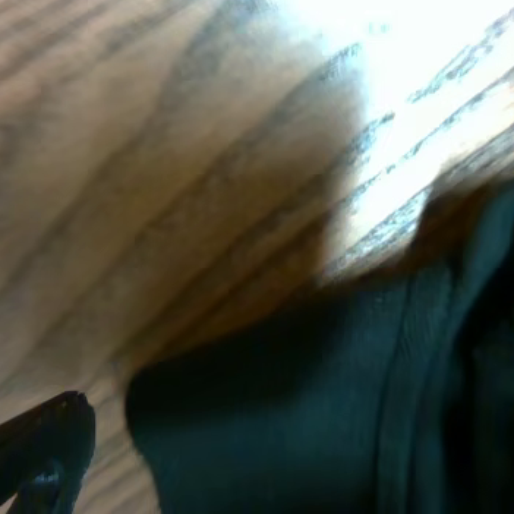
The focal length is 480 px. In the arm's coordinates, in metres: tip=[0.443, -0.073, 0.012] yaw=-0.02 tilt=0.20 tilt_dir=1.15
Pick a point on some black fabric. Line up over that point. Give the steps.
Black fabric: at (366, 406)
Going straight down, the gripper lands at: (315, 383)
Offset right in the image ≈ 0.013 m
Offset up in the image ≈ -0.007 m
Image right, in the arm's axes = (cos(yaw), sin(yaw)) = (cos(-0.02), sin(-0.02)) = (1.000, -0.020)
Image up, in the arm's axes = (-sin(yaw), cos(yaw)) = (0.020, 1.000)
Move = offset right × image right + offset up × image up = 0.013 × (1.000, -0.020) + (-0.007) × (0.020, 1.000) = (0.013, -0.007) m
New position = tip + move = (0.443, -0.073) + (0.013, -0.007) = (0.456, -0.080) m
Length of the move = √(0.013² + (-0.007)²) = 0.015 m
Lined up already (within 0.02 m)? 0.015 < 0.02, so yes
